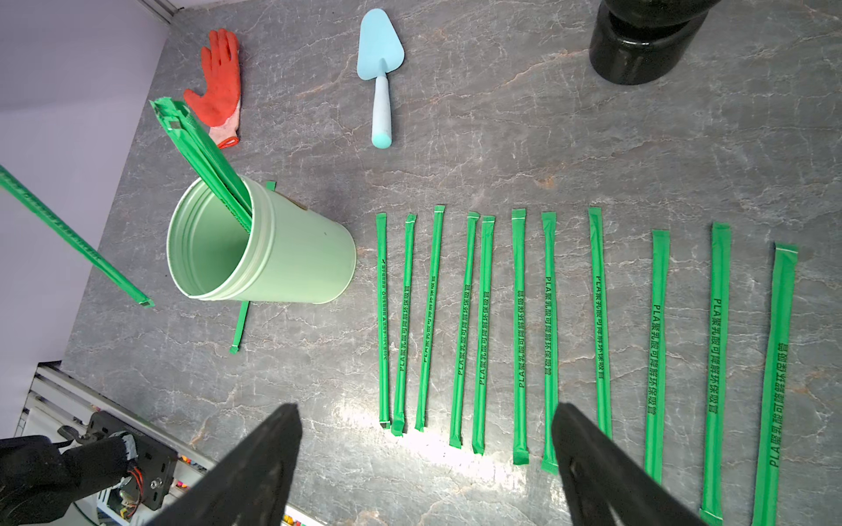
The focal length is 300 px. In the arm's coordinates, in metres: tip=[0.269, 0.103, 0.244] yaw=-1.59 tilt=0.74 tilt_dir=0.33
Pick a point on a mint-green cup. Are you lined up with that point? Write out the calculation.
Mint-green cup: pixel (294, 261)
Spot straight below the gripper: (490, 357)
Gap right in the image ~ -0.179 m
Gap up in the image ~ 0.086 m
Image right, in the arm's axes = (cos(yaw), sin(yaw)) = (cos(-1.59), sin(-1.59)) = (-0.019, -1.000)
Image up, in the arm's axes = (-sin(yaw), cos(yaw)) = (1.000, -0.019)
Move = gap right * image right + gap up * image up = -0.179 * (-0.019, -1.000) + 0.086 * (1.000, -0.019) = (0.089, 0.177) m
Target = tip + move = (0.269, 0.103) + (0.089, 0.177) = (0.358, 0.280) m
Distance to move = sqrt(0.089**2 + 0.177**2) = 0.198 m
Lined up (within 0.02 m)? 0.198 >= 0.02, so no
